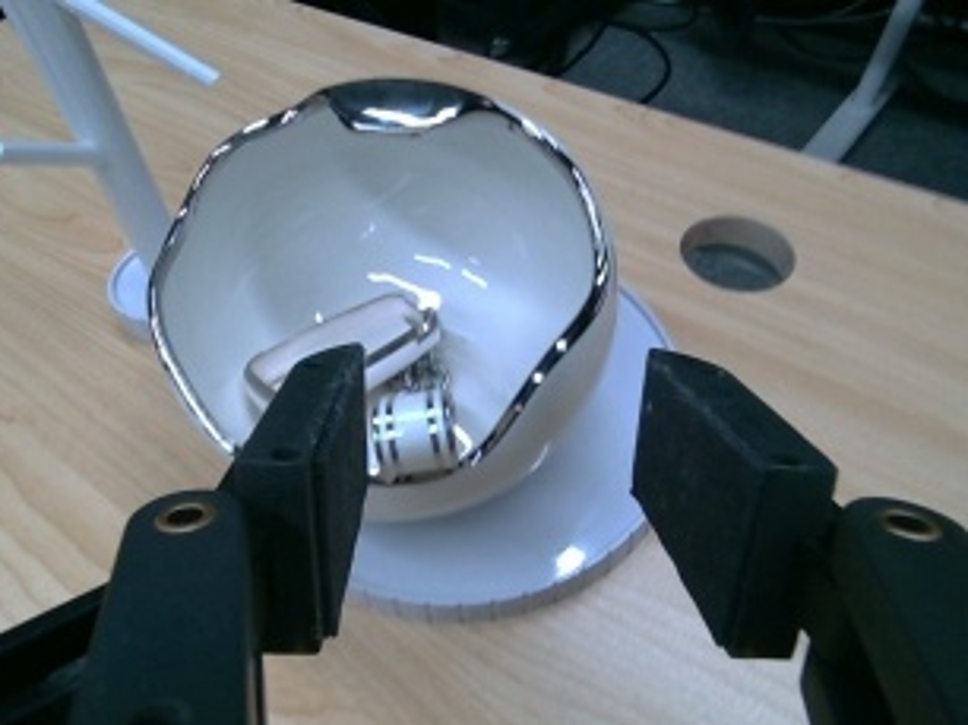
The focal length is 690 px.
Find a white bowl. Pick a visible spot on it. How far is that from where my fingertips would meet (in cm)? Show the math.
Where the fingertips would meet: at (502, 419), depth ~ 11.2 cm
White bowl: at (390, 191), depth ~ 24.3 cm
Ahead = object depth - fingertip depth = 24.3 - 11.2 = 13.1 cm
Right of the fingertips ~ -2.9 cm
Down from the fingertips ~ -7.3 cm
Straight-line distance = sqrt(ahead**2 + right**2 + down**2) = sqrt(13.1**2 + (-2.9)**2 + (-7.3)**2) = 15.3 cm
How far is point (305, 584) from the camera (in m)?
0.076
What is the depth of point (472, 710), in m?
0.206
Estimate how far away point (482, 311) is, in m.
0.244
